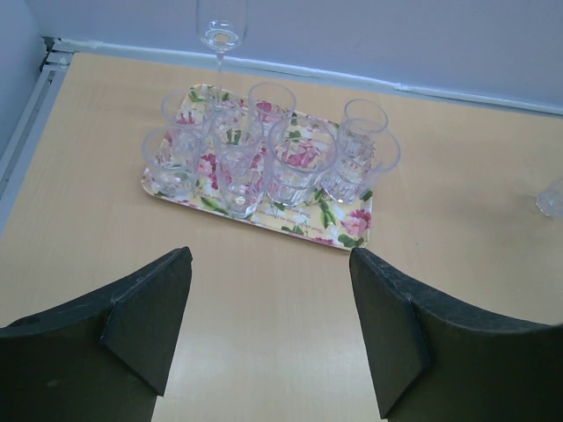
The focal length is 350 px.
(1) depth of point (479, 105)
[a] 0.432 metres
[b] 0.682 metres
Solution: b
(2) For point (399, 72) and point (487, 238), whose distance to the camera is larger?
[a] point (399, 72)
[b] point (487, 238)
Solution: a
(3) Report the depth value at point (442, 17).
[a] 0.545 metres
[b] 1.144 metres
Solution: a
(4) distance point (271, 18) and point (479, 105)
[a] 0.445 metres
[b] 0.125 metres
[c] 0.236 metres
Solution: a
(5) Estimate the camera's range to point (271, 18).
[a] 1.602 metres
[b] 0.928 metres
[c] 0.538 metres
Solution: c
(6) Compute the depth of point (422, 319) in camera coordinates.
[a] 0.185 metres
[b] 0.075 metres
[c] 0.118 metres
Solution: b
